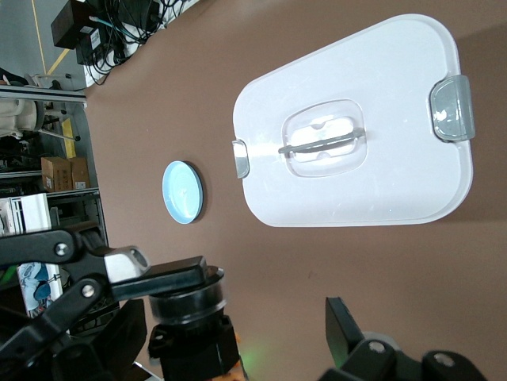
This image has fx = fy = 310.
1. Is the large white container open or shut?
Shut, with its lid on
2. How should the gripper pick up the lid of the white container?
Release any side clips that are fastened, then grip the handle in the middle and lift straight up.
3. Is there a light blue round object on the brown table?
Yes, a light blue round object is lying on the table.
4. In tool terms, how much left/right and up/down until the tool tip points at the spot near (188, 305)? Give it in inches.
Translate 1.6 inches to the left and 1.5 inches down.
5. how far till the fingertips are even with the spot near (188, 305)
Give it in inches.
3.0 inches from the fingertips.
